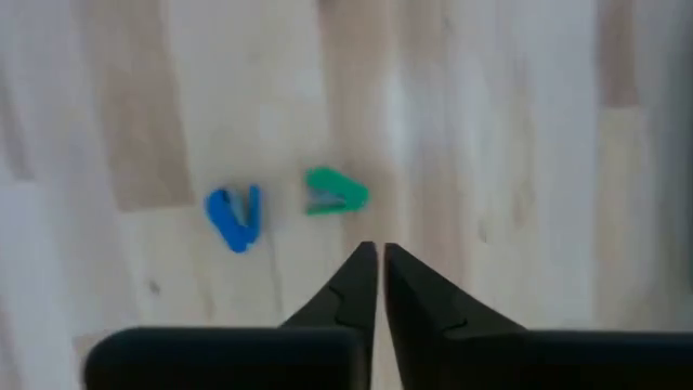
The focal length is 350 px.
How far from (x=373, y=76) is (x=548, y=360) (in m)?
0.20

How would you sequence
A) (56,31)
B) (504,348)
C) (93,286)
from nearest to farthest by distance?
(504,348)
(56,31)
(93,286)

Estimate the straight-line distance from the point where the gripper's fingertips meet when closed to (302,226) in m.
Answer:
0.12

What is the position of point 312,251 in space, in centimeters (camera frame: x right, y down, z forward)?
(-2.4, 3.5, 22.5)

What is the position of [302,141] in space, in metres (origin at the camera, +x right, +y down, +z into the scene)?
(-0.028, -0.034, 0.214)

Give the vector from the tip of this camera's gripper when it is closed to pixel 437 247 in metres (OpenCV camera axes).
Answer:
(0.048, 0.014, 0.123)

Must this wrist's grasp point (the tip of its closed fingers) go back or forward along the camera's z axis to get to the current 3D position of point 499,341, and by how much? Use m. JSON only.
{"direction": "back", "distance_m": 0.069}

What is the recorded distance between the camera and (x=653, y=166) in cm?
23.7

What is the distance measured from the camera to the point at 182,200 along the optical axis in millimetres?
213

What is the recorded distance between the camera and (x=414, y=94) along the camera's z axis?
21.6 centimetres

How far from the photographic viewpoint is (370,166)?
0.22 meters

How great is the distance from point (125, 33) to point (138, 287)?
0.15 metres

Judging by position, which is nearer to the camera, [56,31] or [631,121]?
[56,31]

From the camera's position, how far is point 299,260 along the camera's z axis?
0.23m

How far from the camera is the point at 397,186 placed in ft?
0.73

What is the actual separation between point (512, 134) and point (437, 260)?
0.09m

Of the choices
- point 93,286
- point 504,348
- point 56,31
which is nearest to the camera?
point 504,348

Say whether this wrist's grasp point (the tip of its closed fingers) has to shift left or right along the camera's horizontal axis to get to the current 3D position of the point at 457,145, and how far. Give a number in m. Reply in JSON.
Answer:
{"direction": "right", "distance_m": 0.058}

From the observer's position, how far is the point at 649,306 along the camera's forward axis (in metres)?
0.25

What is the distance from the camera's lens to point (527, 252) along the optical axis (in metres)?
0.24

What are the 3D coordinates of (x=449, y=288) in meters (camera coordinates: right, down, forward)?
(0.021, 0.019, 0.073)

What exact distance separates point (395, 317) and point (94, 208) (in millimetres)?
206

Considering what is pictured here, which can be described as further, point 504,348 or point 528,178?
point 528,178

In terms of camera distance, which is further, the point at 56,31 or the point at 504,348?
the point at 56,31

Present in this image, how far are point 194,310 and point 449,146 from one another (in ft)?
0.63

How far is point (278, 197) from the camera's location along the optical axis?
0.715ft

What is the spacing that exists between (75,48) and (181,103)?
6.3cm
